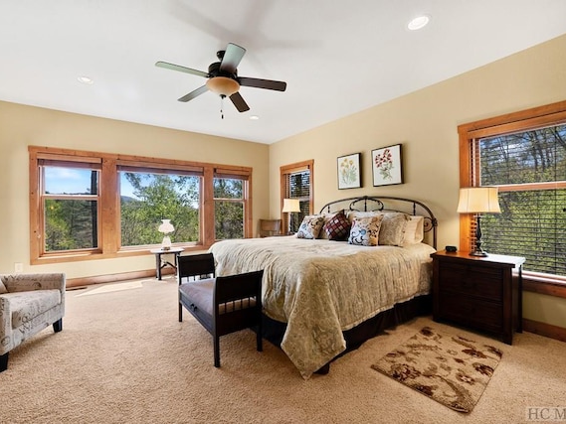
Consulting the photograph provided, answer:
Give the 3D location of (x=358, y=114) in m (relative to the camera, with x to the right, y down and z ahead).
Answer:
(1.18, -1.54, 4.37)

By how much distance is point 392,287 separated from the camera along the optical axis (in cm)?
262

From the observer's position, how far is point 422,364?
6.99ft

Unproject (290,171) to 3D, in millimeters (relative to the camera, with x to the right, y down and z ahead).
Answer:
(155, -864, 5796)

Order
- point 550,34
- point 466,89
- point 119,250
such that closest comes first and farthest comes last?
point 550,34
point 466,89
point 119,250

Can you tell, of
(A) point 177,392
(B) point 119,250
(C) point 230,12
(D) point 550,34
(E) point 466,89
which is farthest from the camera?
(B) point 119,250

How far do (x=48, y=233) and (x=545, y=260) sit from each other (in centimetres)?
638

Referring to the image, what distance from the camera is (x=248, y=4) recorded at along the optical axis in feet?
6.76

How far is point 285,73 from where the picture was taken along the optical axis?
10.2 feet

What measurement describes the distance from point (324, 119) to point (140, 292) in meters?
4.05

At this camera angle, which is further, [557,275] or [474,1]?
[557,275]

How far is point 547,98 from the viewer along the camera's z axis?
8.71 ft

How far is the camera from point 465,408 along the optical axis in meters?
1.68

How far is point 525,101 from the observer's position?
278 cm

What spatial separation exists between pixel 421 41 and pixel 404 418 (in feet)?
9.78

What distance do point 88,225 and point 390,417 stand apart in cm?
488

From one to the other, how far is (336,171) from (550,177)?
8.65ft

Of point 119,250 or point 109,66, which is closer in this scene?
point 109,66

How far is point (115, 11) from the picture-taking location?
2072 mm

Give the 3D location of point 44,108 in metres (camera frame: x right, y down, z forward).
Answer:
(-3.61, -1.56, 3.97)

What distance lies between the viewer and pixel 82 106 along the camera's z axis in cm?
395

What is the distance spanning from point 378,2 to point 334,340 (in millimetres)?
2522

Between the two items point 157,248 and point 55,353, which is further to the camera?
point 157,248
